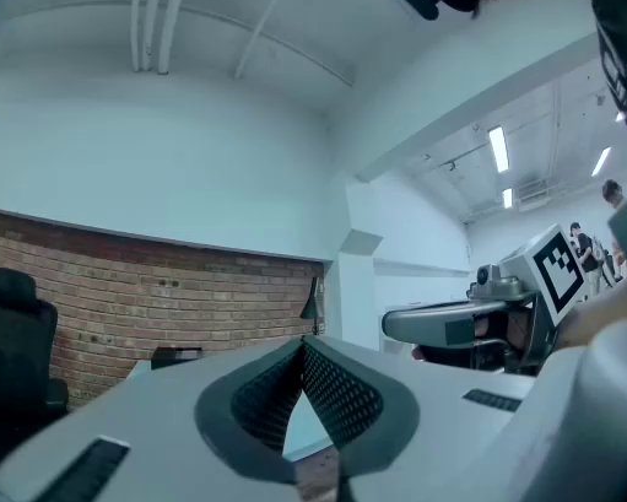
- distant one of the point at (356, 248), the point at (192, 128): point at (356, 248)
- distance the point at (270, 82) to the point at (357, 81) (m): 0.93
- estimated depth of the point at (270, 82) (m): 1.46
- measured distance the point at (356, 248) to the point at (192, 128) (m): 1.51
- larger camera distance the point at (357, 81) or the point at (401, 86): point at (357, 81)
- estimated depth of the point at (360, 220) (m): 1.40
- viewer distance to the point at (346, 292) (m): 1.36
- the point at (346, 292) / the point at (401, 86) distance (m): 1.72
